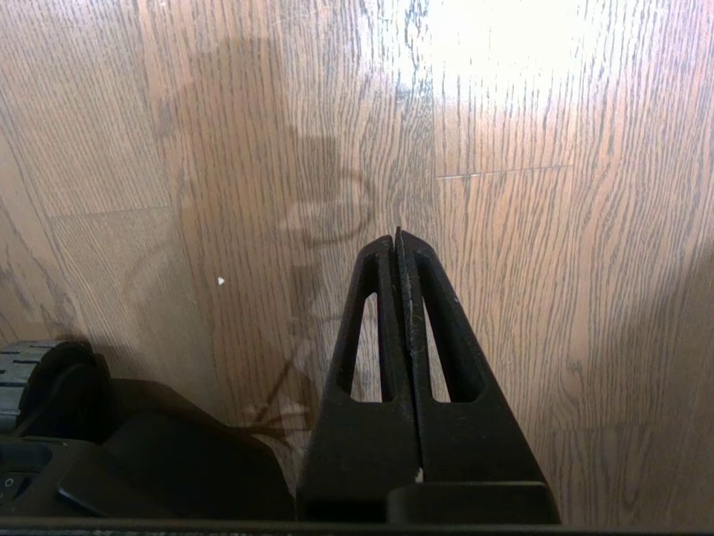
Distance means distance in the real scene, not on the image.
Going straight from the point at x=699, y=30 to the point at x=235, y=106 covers 39 cm.
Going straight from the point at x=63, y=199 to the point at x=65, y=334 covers 16 cm.
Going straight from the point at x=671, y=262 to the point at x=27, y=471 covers 58 cm.
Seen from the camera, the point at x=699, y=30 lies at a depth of 38 cm.
